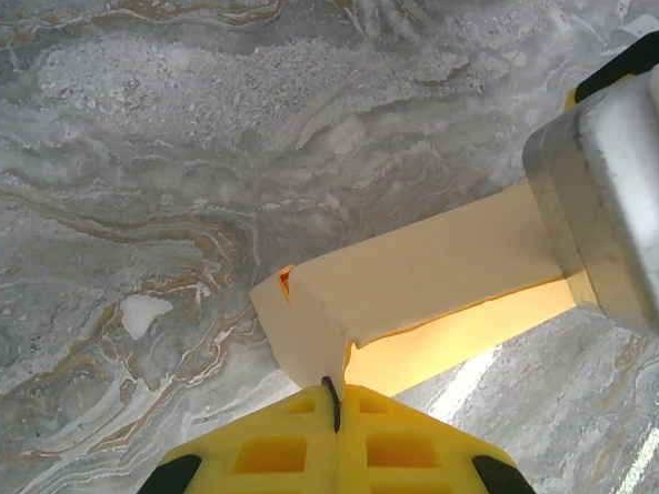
distance from camera to point (556,30):
0.28m
farther from lens, point (616,214) or point (410,199):
Point (410,199)
point (578,93) distance from lens:
0.14m
point (316,402) distance from viewpoint:
0.08m
point (50,188) depth value:
0.20m
point (111,86) depth estimate:
0.21m
distance from point (616,214) to point (410,199):
0.17m
